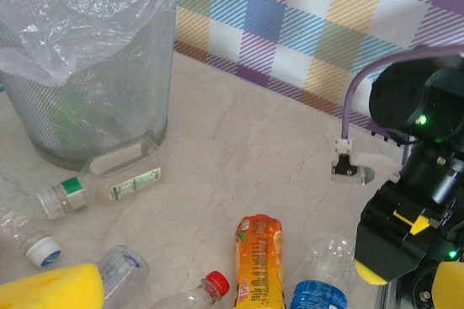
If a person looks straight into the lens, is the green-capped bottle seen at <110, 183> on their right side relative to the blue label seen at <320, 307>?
yes

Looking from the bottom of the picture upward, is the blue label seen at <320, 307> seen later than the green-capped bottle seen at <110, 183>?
no

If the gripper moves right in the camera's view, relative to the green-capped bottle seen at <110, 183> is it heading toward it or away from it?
away from it

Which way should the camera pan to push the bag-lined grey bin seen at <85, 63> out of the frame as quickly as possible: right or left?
right

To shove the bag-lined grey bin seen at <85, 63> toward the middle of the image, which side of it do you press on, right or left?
left

